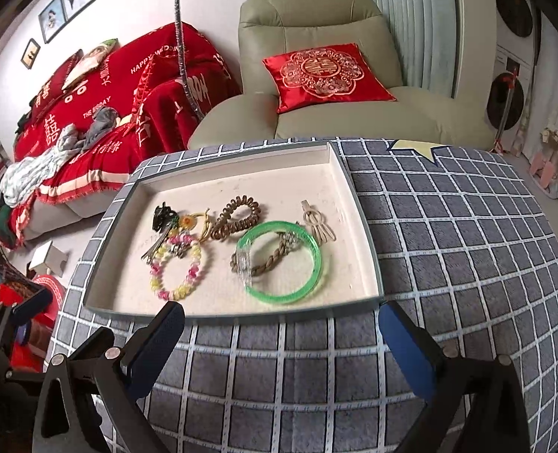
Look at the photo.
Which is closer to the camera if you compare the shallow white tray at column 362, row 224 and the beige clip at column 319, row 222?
the shallow white tray
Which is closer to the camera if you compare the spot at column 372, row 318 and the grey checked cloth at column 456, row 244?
the spot at column 372, row 318
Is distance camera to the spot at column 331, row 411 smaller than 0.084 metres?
no
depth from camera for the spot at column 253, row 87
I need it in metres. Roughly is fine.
about 0.94 metres
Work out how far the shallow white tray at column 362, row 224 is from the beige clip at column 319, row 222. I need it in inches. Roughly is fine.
about 2 inches
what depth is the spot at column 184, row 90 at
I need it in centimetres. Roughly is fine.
about 67 centimetres
